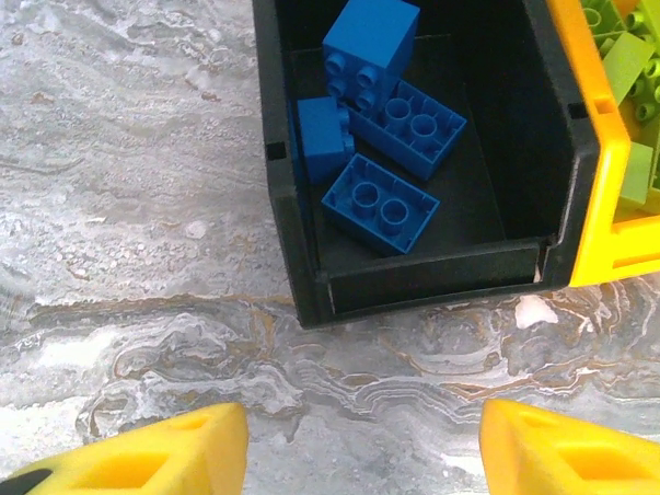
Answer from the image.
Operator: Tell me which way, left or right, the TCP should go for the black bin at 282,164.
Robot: left
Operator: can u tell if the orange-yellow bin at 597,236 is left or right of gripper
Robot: right
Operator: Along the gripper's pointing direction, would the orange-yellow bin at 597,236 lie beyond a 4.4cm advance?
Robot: Yes
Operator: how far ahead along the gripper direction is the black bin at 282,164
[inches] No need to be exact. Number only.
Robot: 3
